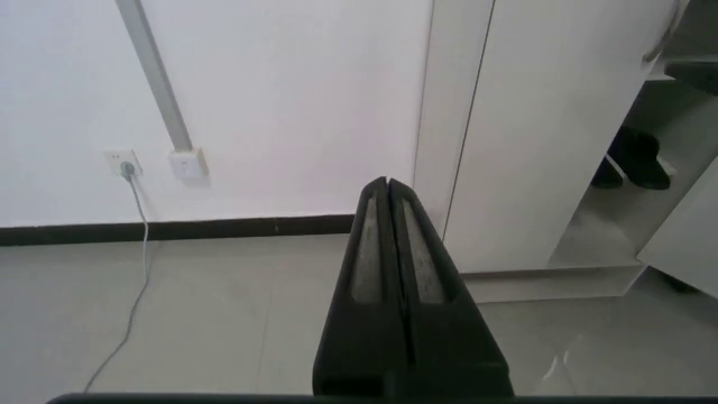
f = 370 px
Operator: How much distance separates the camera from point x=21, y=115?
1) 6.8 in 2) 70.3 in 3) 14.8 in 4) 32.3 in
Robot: 4) 32.3 in
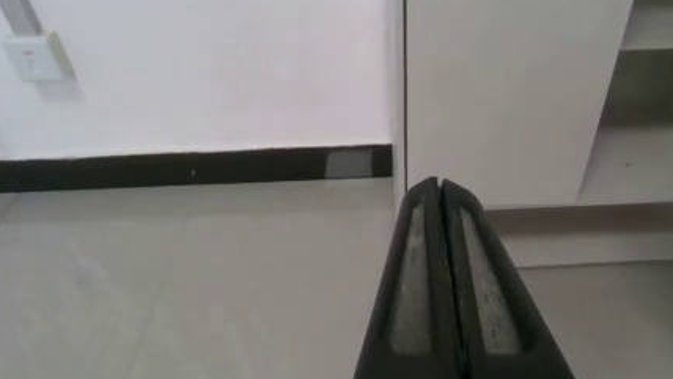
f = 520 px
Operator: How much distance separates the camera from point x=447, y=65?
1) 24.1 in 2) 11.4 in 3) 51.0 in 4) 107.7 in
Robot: 1) 24.1 in
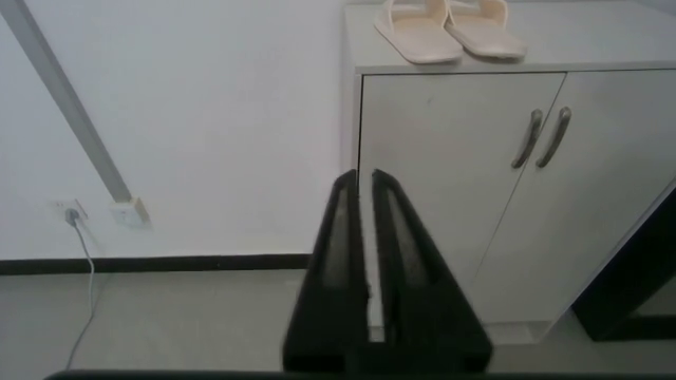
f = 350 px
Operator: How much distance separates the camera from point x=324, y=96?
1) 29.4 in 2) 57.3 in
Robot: 1) 29.4 in
